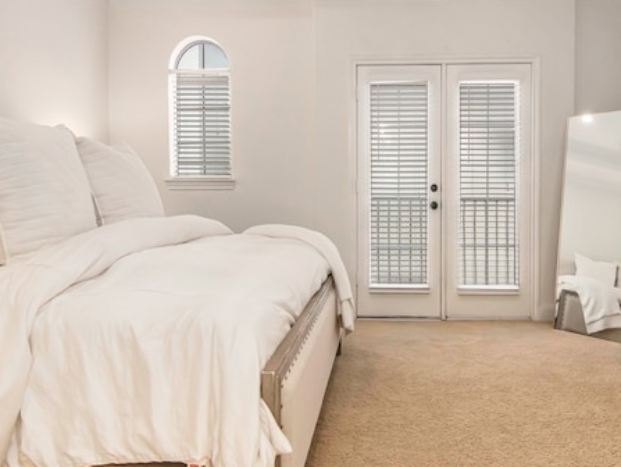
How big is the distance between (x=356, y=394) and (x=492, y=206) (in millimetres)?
2095

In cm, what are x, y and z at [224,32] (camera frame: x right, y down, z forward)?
(-68, -160, 435)

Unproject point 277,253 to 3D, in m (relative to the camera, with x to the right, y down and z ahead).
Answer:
(-0.14, 0.09, 2.40)

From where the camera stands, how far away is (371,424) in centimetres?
230

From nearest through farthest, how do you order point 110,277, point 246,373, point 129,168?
point 246,373
point 110,277
point 129,168

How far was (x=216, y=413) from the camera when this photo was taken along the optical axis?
134cm

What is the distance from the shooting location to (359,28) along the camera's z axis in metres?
4.11

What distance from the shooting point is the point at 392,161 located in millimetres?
4155

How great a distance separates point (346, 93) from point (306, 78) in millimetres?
372

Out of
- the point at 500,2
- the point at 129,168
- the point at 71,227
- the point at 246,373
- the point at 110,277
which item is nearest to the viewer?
the point at 246,373

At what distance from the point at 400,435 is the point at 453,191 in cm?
233

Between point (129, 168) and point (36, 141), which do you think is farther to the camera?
point (129, 168)

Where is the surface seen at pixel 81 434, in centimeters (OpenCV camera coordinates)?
(-57, 50, 144)

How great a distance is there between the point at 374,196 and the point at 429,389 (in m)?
1.86

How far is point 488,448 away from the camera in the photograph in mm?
2058

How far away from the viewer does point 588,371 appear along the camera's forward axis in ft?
9.42

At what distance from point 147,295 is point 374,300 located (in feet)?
9.40

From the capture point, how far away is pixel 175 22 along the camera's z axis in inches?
173

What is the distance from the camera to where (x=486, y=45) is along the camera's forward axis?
13.1 feet

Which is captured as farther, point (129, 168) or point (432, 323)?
point (432, 323)

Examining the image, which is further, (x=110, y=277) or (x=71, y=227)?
(x=71, y=227)

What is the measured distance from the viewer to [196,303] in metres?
1.47

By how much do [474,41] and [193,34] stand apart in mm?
2207
